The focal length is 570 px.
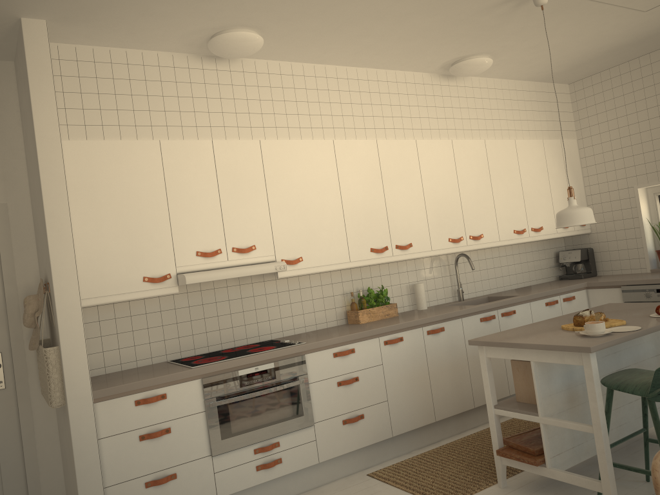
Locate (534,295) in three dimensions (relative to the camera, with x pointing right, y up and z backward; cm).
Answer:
(173, -44, -484)

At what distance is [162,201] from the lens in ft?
11.5

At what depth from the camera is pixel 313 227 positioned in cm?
407

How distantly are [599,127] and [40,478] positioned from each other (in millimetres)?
5483

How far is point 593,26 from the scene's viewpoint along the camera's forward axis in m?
4.25

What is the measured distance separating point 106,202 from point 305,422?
5.95 feet

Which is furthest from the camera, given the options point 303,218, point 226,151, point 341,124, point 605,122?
point 605,122

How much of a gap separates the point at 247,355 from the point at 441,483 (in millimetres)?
1408

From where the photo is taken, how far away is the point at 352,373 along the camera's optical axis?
385 cm

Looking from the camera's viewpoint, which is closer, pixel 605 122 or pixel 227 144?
pixel 227 144

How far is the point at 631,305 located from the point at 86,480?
3471 millimetres

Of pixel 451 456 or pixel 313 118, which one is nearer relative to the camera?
pixel 451 456

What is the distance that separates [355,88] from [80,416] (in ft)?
9.65

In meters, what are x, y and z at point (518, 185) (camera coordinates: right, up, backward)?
(1.73, 0.53, -5.26)

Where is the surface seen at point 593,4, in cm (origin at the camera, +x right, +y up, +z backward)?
(176, 160, -383)

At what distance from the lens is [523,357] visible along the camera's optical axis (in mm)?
3083

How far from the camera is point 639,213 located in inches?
210

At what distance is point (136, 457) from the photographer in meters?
3.08

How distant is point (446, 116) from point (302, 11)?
1952mm

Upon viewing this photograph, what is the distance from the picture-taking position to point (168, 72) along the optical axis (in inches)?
143

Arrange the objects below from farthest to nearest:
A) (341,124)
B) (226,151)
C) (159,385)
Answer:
(341,124) → (226,151) → (159,385)

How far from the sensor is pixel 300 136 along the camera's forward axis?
410 centimetres

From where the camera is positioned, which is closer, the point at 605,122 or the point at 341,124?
the point at 341,124
